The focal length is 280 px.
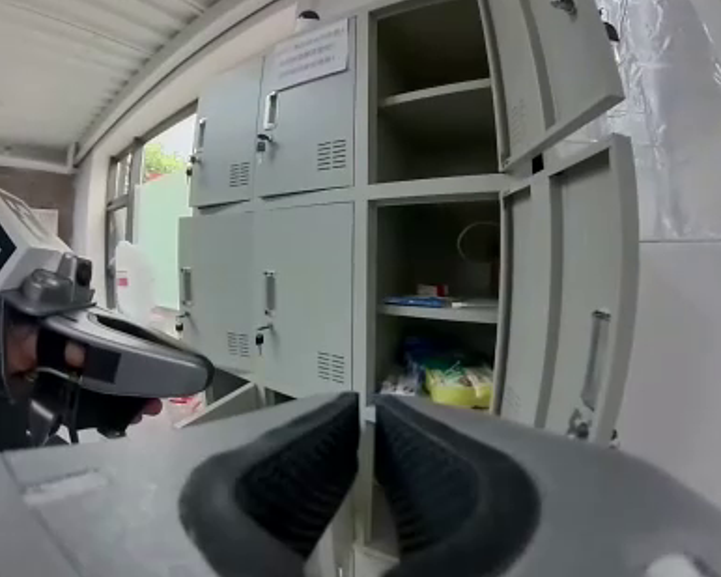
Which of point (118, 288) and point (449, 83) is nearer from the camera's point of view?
point (449, 83)

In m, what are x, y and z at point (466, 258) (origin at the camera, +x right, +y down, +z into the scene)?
(0.321, -0.088, 0.828)

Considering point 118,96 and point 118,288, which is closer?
point 118,288

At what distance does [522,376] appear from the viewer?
1.251 feet

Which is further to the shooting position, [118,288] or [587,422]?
[118,288]

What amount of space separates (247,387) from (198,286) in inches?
12.11

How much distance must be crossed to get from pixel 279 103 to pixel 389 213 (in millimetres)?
386

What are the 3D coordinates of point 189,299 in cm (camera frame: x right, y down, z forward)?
(-48.9, 4.0, 74.5)

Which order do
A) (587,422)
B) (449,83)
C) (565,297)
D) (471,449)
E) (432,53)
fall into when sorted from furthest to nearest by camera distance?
1. (449,83)
2. (432,53)
3. (565,297)
4. (587,422)
5. (471,449)

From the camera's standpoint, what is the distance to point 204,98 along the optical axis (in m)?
0.708

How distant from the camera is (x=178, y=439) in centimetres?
6.7

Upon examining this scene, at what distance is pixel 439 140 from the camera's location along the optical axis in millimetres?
754

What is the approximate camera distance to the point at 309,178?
57.6 cm

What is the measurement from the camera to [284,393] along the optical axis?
0.678 meters

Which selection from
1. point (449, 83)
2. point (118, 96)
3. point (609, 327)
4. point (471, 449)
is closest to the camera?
point (471, 449)

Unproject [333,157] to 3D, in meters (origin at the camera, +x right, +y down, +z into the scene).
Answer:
(-0.056, -0.269, 0.545)

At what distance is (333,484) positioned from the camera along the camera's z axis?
0.322 ft

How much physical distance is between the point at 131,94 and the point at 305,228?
280.8 cm

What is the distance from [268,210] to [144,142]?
3384mm

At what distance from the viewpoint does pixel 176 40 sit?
55.67 inches

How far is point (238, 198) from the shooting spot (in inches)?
26.57

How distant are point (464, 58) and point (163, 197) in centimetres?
286.1

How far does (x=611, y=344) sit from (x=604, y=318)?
0.104 feet
